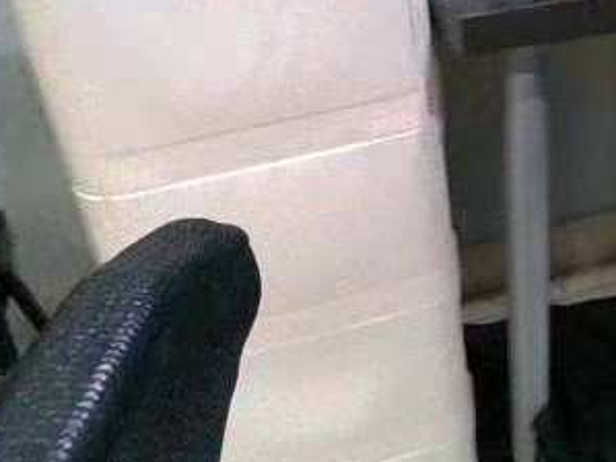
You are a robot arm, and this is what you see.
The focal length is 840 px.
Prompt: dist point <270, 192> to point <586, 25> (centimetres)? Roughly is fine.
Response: 28 centimetres

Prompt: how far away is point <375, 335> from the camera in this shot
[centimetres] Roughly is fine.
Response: 76 centimetres

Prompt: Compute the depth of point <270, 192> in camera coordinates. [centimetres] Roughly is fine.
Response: 68 centimetres

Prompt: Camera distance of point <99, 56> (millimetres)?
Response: 610 millimetres

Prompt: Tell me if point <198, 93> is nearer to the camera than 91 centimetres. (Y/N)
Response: Y

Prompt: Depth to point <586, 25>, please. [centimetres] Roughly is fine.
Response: 61 centimetres

